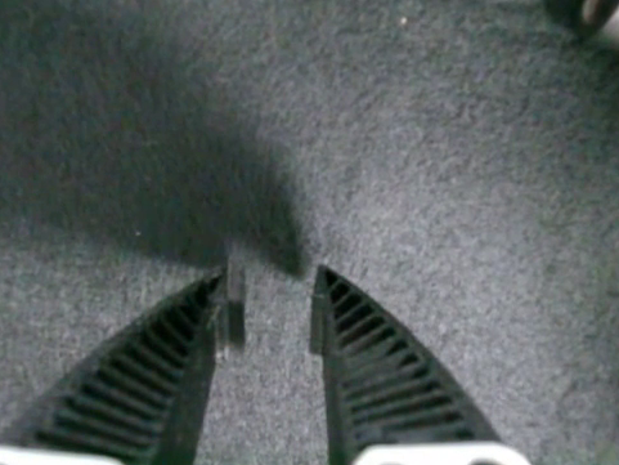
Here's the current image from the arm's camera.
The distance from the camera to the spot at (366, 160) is 13 centimetres.
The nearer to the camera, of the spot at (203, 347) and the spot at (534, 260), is the spot at (203, 347).
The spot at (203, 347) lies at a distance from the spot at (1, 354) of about 6 centimetres.
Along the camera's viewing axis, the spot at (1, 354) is 14 centimetres out.
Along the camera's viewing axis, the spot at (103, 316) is 14 centimetres out.
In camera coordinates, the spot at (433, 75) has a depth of 13 centimetres.
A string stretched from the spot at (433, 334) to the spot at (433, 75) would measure 6 centimetres.
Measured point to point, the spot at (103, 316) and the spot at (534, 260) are 10 centimetres apart.
